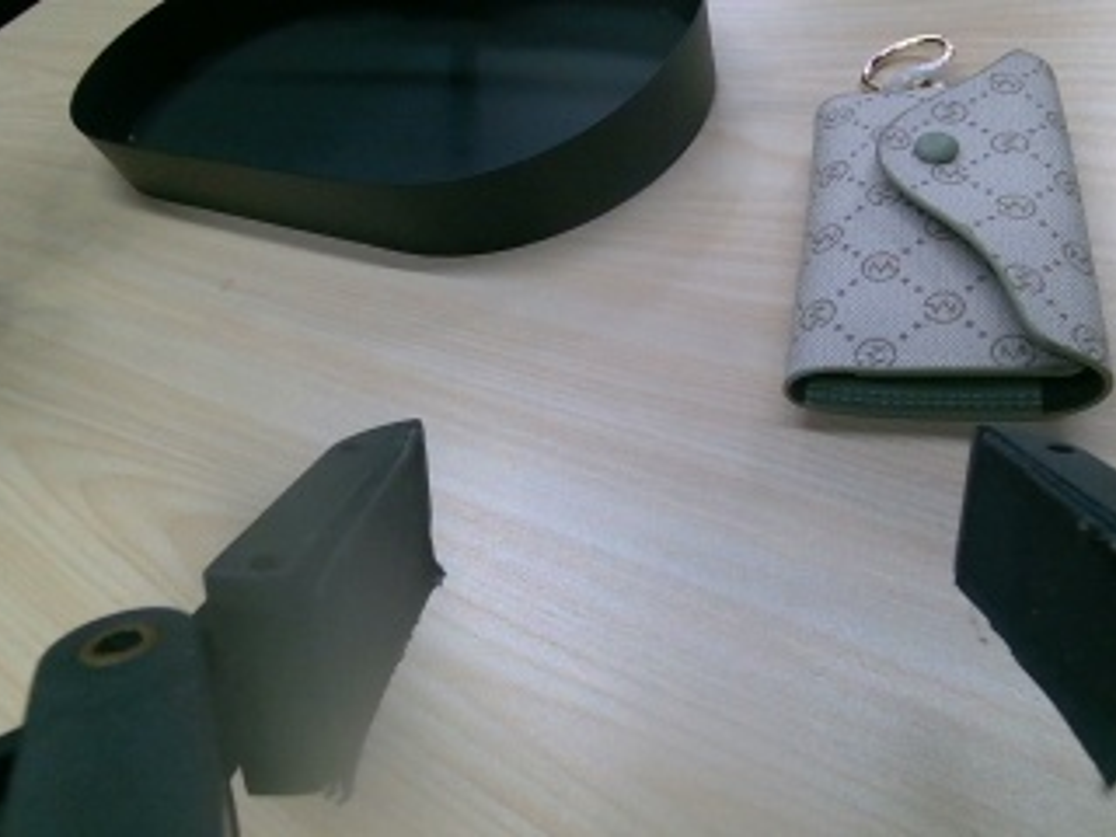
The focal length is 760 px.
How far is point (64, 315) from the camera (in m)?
0.282
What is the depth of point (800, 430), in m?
0.180
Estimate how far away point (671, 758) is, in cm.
14.5
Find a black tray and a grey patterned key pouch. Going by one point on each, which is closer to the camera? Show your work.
Black tray: pixel (420, 127), depth ≈ 29.6 cm
Grey patterned key pouch: pixel (950, 329), depth ≈ 16.2 cm
Depths: 16.2 < 29.6
Closer: grey patterned key pouch
